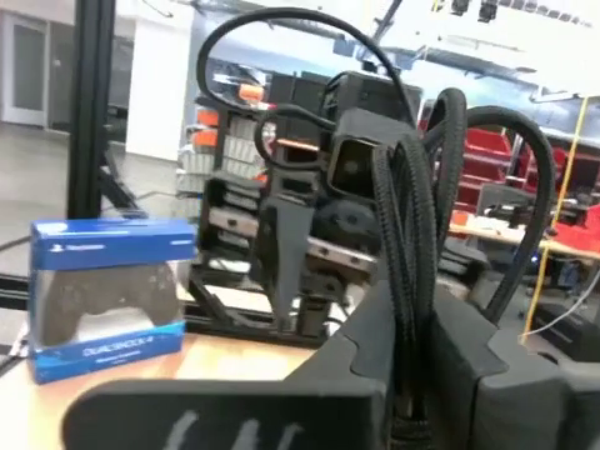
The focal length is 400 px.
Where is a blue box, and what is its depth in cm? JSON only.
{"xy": [105, 305], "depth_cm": 49.4}
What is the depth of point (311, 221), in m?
0.233
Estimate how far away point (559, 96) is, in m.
4.964
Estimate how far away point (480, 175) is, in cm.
408.7
